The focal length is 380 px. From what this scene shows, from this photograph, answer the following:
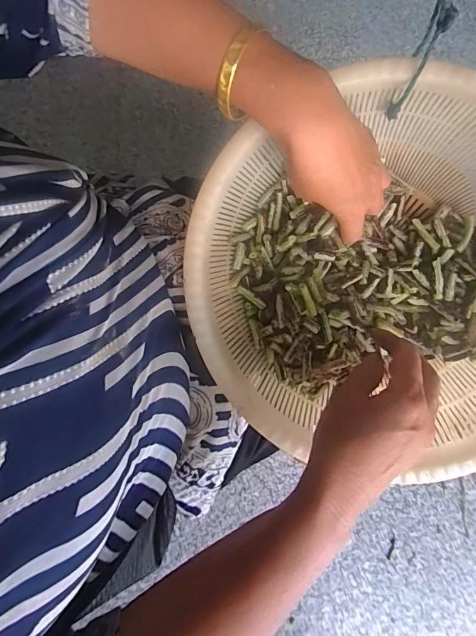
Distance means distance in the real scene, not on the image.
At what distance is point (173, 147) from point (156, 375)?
2.133 feet

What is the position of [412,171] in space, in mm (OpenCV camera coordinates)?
(169, -143, 336)

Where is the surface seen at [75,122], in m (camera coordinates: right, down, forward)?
(-0.348, -0.425, 0.760)

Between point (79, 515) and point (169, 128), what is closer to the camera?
point (79, 515)

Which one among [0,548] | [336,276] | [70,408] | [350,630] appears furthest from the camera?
[350,630]

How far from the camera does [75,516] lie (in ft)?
0.634

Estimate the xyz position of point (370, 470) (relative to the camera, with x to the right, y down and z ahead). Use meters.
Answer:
(0.081, 0.086, 0.248)

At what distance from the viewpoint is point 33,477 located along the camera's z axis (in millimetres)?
176

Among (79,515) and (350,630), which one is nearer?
(79,515)

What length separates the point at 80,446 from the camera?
0.194 meters

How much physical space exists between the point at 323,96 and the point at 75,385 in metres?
0.207

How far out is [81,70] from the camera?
756 mm

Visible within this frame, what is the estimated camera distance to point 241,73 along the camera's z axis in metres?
0.198

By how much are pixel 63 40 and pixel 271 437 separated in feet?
1.072

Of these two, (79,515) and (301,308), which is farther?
(301,308)

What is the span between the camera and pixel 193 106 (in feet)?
2.436

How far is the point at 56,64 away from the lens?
75.4 cm

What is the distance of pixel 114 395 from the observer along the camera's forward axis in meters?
0.217

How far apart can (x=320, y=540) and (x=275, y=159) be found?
280mm

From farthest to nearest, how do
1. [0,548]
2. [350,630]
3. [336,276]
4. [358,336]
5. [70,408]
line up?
1. [350,630]
2. [358,336]
3. [336,276]
4. [70,408]
5. [0,548]

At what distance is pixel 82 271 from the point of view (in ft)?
0.653

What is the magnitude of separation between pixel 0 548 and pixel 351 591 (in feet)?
2.358

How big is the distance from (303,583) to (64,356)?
187mm
